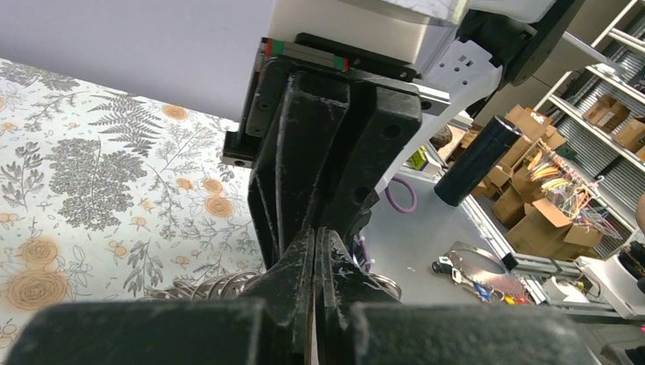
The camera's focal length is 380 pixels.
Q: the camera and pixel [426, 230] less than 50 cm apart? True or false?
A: False
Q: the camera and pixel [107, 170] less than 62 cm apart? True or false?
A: True
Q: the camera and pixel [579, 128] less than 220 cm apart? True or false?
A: False
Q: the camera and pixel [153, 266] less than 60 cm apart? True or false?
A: True
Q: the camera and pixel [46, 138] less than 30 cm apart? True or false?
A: False
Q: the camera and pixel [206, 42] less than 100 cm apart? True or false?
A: True
